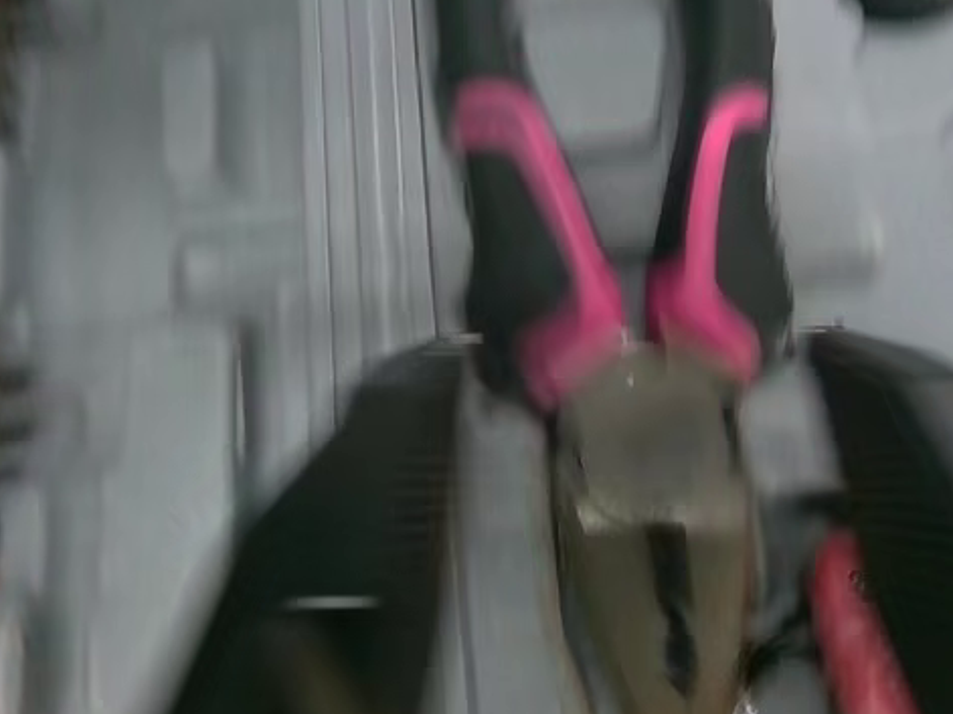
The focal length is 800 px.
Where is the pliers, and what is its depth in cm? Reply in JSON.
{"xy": [652, 502], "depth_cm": 10.6}
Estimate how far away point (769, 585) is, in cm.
12.1
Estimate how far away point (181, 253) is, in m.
0.139
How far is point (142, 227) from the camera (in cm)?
14.0
